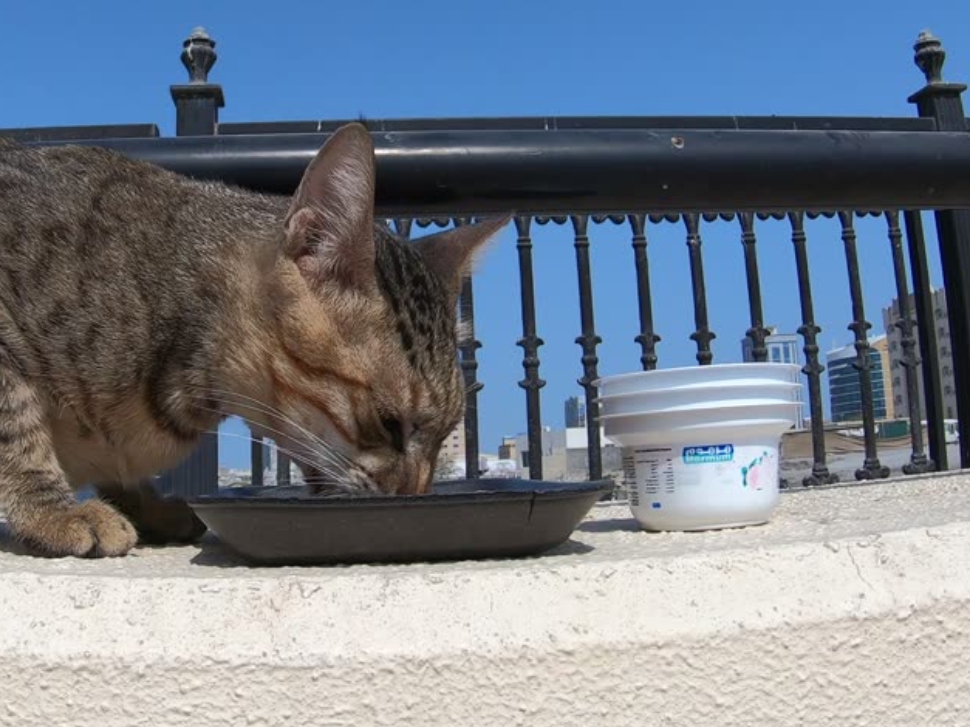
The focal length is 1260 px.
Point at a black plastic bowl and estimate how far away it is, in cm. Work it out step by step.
Location: (399, 522)
Opposite edges: (209, 529), (613, 486)
Apparent size = √((613 − 209)² + (529 − 486)²) = 406 px
True size ≈ 20.6 cm
Distance = focal length × true size ÷ apparent size = 1260 × 20.6 ÷ 406 = 63.9 cm
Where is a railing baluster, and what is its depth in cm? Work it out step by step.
Location: (811, 354)
Opposite edges: (797, 211), (825, 484)
Apparent size = √((825 − 797)² + (484 − 211)²) = 274 px
True size ≈ 51.6 cm
Distance = focal length × true size ÷ apparent size = 1260 × 51.6 ÷ 274 = 237.3 cm
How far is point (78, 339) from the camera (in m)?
0.93
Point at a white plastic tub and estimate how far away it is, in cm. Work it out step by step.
Location: (701, 396)
Opposite edges: (601, 404), (803, 387)
Apparent size = √((803 − 601)² + (404 − 387)²) = 203 px
True size ≈ 12.2 cm
Distance = focal length × true size ÷ apparent size = 1260 × 12.2 ÷ 203 = 75.7 cm
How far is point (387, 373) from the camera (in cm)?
93.2
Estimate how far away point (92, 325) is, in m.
0.94
